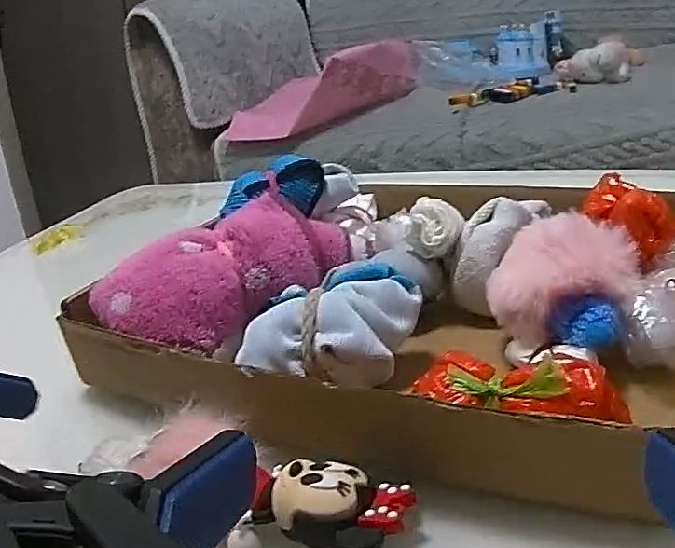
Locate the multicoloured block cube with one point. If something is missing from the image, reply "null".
null
Give the pixel coordinates of the mouse charm. If something is missing from the image, reply "null".
(330, 505)
Which is closer to the camera if you compare point (608, 148) and the magenta plush at (205, 287)? If something is missing from the image, reply "null".
The magenta plush at (205, 287)
Point (60, 385) is how far from point (89, 235) (mm)? Roughly is fine. Spell it out.
Three hundred thirty-four millimetres
What's the z-distance of the pink pom-pom at (566, 265) from the camera (mm)? Roughly is fine. Spell it out. If something is missing from the image, reply "null".
Two hundred seventy-four millimetres
From the camera, how far is point (583, 72) (mm)? Roughly is fine. Spell it out.
One thousand three hundred eleven millimetres
The sofa at (626, 127) or point (314, 135): which one is farther away from the camera? If something is missing from the image, reply "null".
Point (314, 135)
